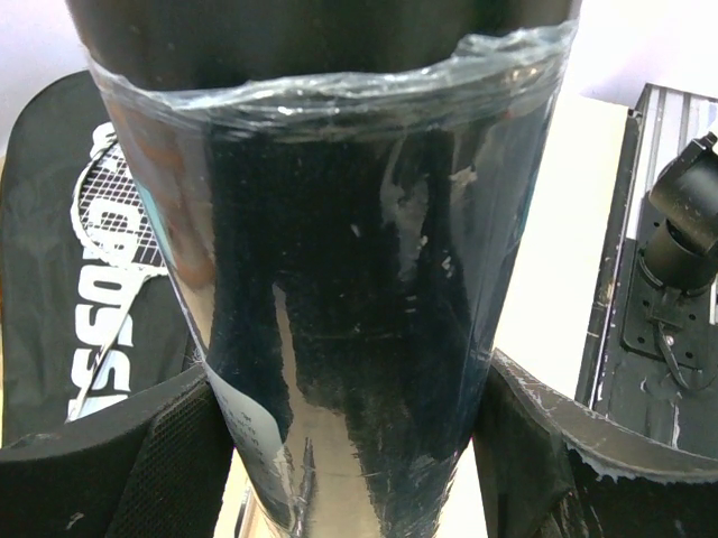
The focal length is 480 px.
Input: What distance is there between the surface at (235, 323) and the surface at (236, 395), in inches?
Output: 0.8
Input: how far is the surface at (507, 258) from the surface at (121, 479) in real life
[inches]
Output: 2.8
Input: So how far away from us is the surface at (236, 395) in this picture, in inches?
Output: 3.4
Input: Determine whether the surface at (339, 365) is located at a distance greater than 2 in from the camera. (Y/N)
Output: Y
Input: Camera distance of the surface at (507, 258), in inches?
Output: 3.0
